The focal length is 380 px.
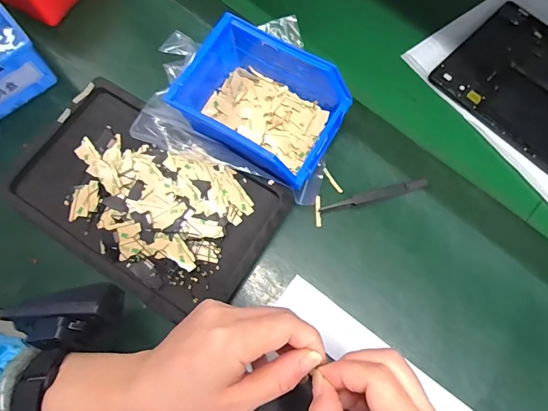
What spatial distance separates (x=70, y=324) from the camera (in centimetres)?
26.6

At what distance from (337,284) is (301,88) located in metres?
0.20

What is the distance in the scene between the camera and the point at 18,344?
293 millimetres

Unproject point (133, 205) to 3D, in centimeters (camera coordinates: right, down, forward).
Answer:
(-13.5, 0.0, 36.8)

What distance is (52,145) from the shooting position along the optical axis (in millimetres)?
410

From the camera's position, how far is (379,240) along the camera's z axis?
0.37 meters

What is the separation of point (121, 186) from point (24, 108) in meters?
0.19

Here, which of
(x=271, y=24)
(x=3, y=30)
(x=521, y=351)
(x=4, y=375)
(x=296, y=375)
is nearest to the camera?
(x=296, y=375)

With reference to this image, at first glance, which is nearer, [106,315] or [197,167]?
[106,315]

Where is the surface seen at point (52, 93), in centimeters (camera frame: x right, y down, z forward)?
(-26.8, -13.5, 46.3)

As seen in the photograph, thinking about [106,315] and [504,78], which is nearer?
[106,315]

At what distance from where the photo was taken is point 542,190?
1.296ft

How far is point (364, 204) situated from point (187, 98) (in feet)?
0.66

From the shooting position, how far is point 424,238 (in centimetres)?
36.5

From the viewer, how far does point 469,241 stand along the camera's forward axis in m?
0.36

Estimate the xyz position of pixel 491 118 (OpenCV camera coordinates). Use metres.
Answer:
(0.239, -0.095, 0.420)

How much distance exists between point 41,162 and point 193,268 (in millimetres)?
209

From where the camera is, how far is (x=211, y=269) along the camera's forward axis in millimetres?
354

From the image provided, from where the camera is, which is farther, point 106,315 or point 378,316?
point 378,316

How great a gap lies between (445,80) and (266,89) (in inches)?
8.22

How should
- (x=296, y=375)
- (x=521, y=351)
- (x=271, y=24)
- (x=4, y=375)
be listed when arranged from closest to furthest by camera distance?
(x=296, y=375), (x=4, y=375), (x=521, y=351), (x=271, y=24)

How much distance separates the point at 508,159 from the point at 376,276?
7.71 inches

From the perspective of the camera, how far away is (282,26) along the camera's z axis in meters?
0.43
